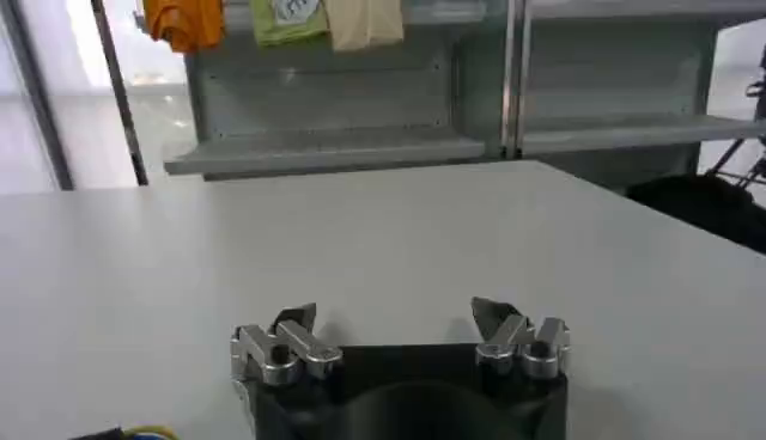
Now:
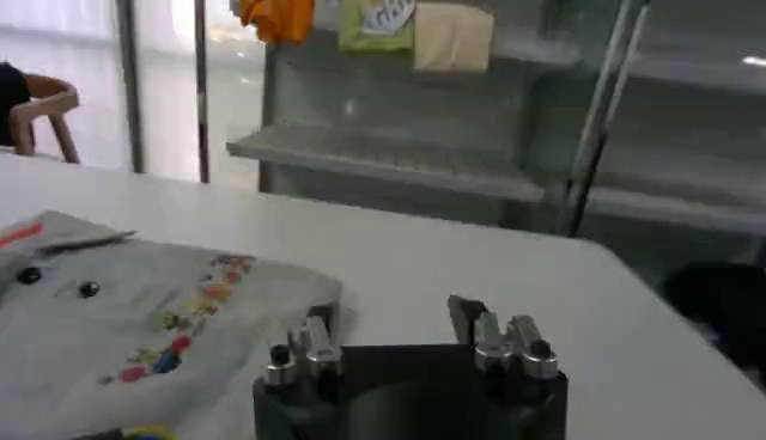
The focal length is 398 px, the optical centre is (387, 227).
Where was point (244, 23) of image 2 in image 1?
[155, 39]
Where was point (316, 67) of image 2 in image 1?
[240, 74]
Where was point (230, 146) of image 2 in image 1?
[168, 165]
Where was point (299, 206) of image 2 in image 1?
[246, 185]
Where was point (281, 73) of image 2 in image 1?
[207, 90]
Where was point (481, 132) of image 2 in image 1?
[415, 105]
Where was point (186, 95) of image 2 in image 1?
[110, 130]
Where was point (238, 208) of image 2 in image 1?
[184, 196]
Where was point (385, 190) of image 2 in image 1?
hidden
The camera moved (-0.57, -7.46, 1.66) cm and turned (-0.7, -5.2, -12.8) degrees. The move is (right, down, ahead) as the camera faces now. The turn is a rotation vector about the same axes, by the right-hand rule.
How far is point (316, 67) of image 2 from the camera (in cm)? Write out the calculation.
Match in image 1: (240, 74)
Lens distortion: small
Corrected for the turn = (240, 74) rotated by (0.7, 5.2, 12.8) degrees = (316, 48)
Disparity in y = 48 - 67 = -19 px
Pixels from centre = 48 - 227 = -179 px
Depth = (focal length * move down - pixels from centre * move ahead) / disparity = (398 * (-7.46) - (-179) * 1.66) / (-19) = (-2969.08 - (-297.14)) / (-19) = -2671.94 / (-19) = 140.6 cm
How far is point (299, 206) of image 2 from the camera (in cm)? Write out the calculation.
Match in image 1: (246, 185)
Lens distortion: small
Corrected for the turn = (246, 185) rotated by (0.7, 5.2, 12.8) degrees = (298, 156)
Disparity in y = 156 - 206 = -50 px
Pixels from centre = 156 - 227 = -71 px
Depth = (focal length * move down - pixels from centre * move ahead) / disparity = (398 * (-7.46) - (-71) * 1.66) / (-50) = (-2969.08 - (-117.86)) / (-50) = -2851.22 / (-50) = 57.0 cm
